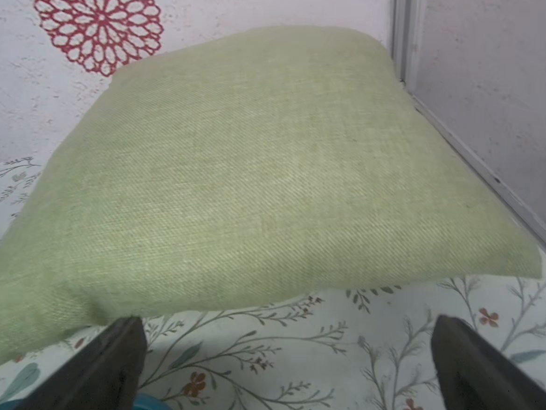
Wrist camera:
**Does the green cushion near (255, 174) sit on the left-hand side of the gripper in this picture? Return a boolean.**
true

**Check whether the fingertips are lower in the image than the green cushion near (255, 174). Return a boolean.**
True.

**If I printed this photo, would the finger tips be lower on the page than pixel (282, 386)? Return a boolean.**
False.

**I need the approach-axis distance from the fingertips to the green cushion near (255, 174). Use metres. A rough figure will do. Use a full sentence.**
In the gripper's forward direction, the gap from the tips to the green cushion near (255, 174) measures 0.13m.

